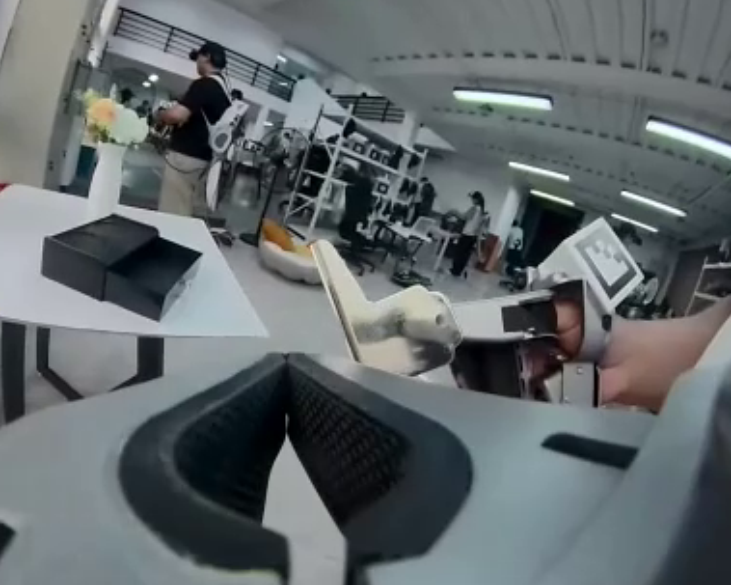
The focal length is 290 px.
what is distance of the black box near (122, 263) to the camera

The depth of the black box near (122, 263) is 16 inches.

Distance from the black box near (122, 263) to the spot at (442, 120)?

The distance of the spot at (442, 120) from the black box near (122, 263) is about 223 inches.

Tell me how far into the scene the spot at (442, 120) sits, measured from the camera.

The spot at (442, 120) has a depth from the camera of 189 inches.

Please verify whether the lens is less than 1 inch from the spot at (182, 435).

nope

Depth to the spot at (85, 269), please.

In this image, the depth of the spot at (85, 269) is roughly 14 inches.

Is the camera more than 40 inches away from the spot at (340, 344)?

yep

